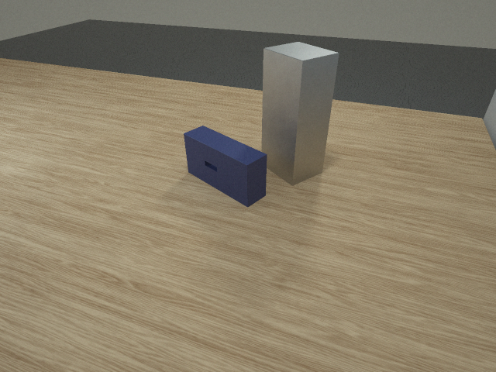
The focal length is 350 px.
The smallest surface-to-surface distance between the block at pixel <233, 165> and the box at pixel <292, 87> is 5.8 cm.
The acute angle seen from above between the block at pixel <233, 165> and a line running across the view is 44°.
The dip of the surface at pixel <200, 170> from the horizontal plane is 90°.
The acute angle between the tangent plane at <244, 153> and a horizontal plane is 0°.
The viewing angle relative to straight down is 55°.
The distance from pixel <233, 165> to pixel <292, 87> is 15.7 cm.
